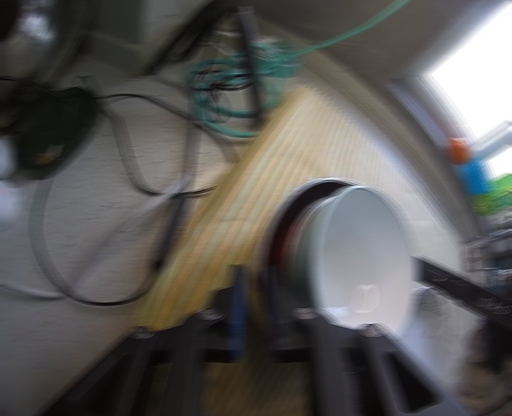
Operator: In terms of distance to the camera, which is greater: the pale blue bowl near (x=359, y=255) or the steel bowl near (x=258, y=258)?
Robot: The pale blue bowl.
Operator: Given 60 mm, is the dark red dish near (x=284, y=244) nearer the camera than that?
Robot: No.
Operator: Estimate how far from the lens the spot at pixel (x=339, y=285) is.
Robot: 131 mm.
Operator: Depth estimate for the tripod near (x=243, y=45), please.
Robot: 183 mm.
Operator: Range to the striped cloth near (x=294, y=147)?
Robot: 246 mm.
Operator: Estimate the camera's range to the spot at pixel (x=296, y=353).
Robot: 64 mm.
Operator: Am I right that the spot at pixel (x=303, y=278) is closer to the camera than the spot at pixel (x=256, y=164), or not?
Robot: Yes.
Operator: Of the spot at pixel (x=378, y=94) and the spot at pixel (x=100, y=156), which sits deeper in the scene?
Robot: The spot at pixel (x=378, y=94).
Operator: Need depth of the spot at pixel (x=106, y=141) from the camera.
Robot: 203 mm.
